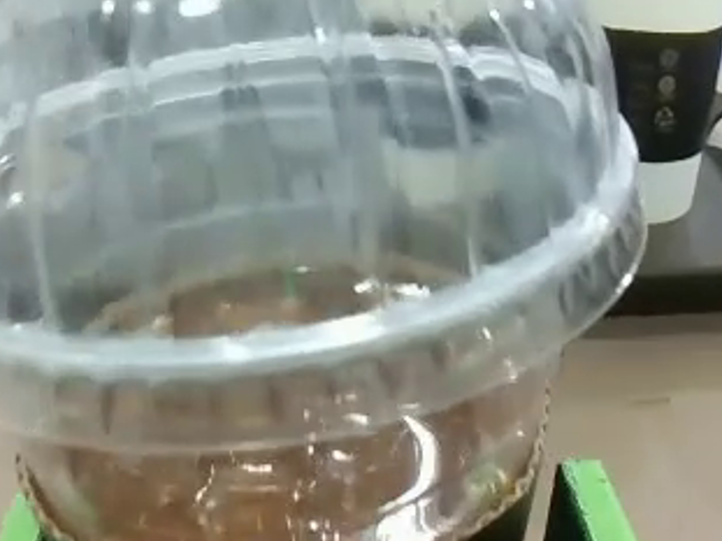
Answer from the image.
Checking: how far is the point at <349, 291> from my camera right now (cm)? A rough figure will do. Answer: Maybe 8 cm.
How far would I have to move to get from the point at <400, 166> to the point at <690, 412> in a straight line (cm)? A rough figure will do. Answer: It's about 23 cm.
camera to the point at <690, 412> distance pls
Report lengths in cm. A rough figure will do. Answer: It's about 27 cm away.
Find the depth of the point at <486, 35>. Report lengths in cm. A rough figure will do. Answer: 8 cm.
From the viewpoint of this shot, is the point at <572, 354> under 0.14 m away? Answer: No.
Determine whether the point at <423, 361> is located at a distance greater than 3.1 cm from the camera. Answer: Yes.
